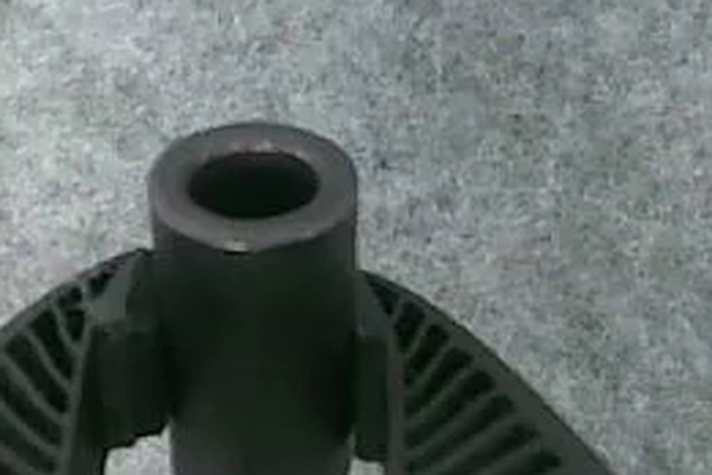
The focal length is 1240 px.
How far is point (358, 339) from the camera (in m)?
0.123
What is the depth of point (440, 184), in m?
0.218
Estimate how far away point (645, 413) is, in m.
0.202
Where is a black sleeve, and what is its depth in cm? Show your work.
Location: (249, 315)
Opposite edges: (95, 342), (364, 311)
Apparent size = √((364 - 95)² + (342 - 311)²) = 271 px
Actual size ≈ 2.6 cm
Depth = focal length × actual size / apparent size = 1240 × 2.6 / 271 = 11.9 cm
